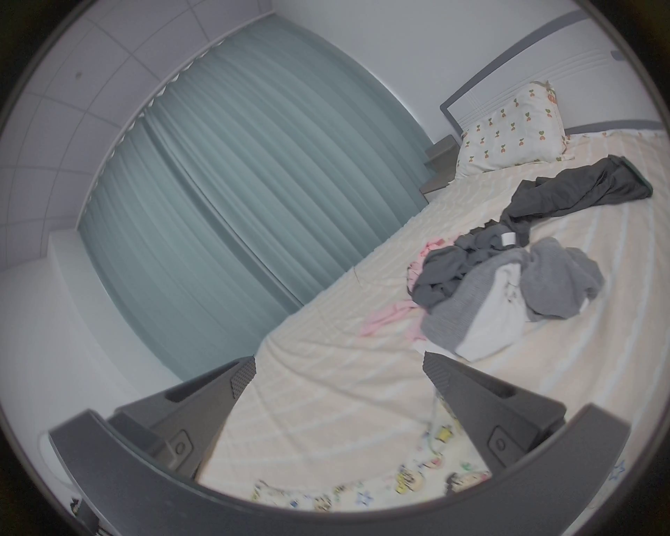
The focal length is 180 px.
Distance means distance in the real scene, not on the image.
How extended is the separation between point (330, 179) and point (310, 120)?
1.599ft

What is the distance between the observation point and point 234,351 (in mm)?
1423

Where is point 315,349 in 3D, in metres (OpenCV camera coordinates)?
(-0.066, 0.289, 0.609)

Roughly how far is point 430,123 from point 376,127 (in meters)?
0.47

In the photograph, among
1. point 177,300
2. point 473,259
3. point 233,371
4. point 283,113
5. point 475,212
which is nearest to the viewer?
point 233,371

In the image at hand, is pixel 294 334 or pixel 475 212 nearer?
pixel 475 212

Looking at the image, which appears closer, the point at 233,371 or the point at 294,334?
the point at 233,371

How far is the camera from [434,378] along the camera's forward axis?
3.09 inches

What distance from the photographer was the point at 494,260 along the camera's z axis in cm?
22.8

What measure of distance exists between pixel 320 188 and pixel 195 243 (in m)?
1.06

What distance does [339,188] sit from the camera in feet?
4.08

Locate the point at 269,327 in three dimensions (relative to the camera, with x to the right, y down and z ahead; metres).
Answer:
(-0.531, 0.488, 1.394)

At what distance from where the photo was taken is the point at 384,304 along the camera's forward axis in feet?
1.78

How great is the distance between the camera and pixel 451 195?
2.702 ft

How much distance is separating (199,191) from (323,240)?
3.408ft

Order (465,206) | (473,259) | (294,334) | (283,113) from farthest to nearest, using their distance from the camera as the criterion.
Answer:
(283,113) → (294,334) → (465,206) → (473,259)

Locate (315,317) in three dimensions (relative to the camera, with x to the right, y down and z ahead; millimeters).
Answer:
(-92, 242, 880)

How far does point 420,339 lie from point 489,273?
7.32 inches

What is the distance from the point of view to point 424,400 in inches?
9.05

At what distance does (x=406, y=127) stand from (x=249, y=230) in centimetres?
153.6

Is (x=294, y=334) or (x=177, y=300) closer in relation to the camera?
(x=294, y=334)

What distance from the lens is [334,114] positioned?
1106 mm

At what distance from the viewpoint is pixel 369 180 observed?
4.145 feet
